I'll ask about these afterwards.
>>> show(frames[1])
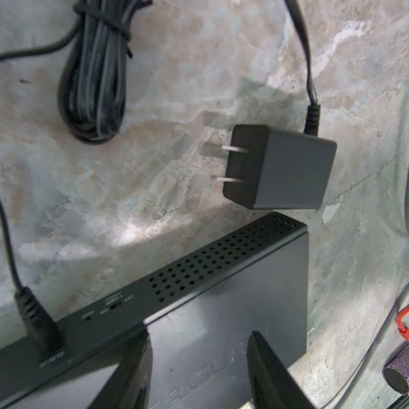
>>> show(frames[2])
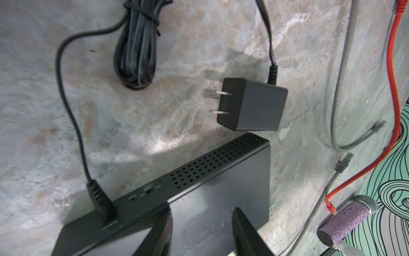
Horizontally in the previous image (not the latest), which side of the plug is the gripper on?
Right.
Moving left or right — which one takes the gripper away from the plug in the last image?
Right.
